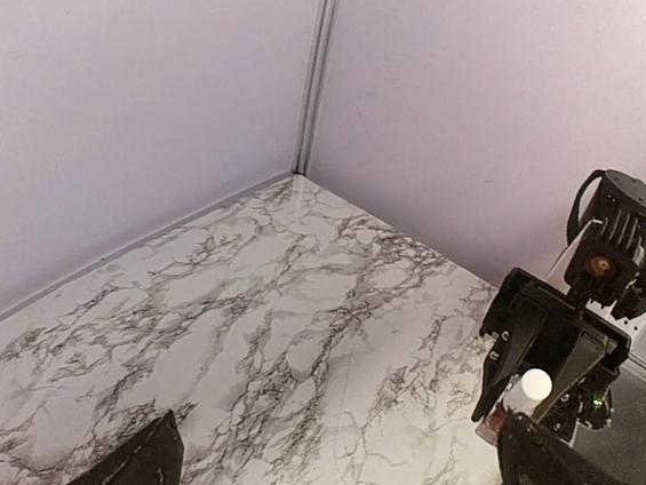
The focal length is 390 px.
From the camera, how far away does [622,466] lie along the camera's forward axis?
1.389ft

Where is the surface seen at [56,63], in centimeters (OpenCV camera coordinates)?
(-37.2, -24.7, 41.0)

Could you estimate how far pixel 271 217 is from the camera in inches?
31.17

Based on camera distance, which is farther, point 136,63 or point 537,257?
point 537,257

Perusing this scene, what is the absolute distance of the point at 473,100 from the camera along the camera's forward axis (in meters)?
0.664

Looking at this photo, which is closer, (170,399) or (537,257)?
(170,399)

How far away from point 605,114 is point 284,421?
69.7cm

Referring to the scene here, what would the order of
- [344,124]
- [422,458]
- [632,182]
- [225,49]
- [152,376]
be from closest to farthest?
[632,182], [422,458], [152,376], [225,49], [344,124]

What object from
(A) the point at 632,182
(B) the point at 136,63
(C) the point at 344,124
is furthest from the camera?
(C) the point at 344,124

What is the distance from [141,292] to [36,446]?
0.980ft

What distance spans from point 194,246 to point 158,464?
2.100ft

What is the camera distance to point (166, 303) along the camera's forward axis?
0.572 metres

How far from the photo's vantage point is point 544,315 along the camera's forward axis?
210 millimetres

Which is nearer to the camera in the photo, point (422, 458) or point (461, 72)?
point (422, 458)

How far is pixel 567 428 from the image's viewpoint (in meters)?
0.481

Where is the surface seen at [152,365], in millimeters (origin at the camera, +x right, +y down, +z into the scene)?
(-237, 169, 483)

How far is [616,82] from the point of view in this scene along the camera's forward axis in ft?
1.564

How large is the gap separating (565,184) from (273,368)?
0.597 m

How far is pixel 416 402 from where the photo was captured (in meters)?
0.505

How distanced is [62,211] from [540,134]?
0.835 metres

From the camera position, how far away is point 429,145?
76.7 cm

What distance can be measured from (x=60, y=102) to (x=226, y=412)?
490 millimetres

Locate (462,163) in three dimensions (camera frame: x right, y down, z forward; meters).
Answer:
(0.281, -0.161, 0.734)
